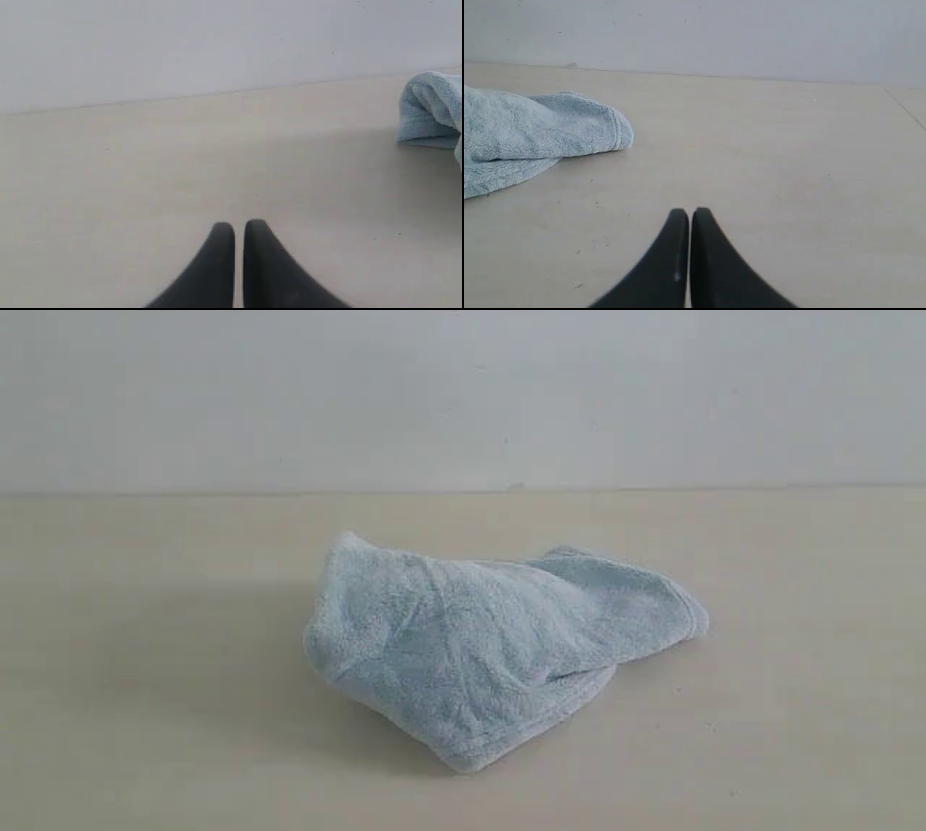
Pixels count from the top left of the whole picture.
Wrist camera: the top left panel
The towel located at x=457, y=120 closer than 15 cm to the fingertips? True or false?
false

